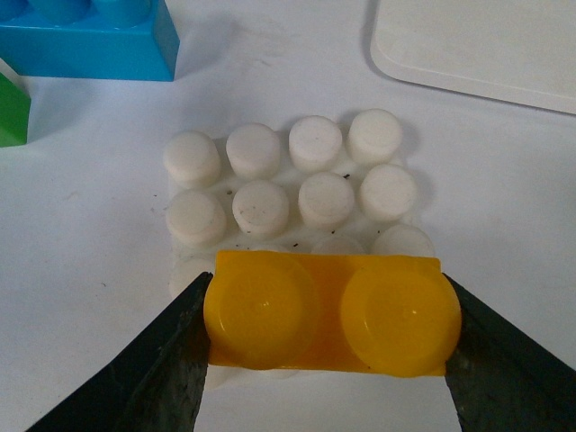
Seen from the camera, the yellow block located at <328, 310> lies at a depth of 8.8 cm.
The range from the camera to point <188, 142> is 17.5 cm.
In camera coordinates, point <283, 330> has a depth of 7.7 cm.
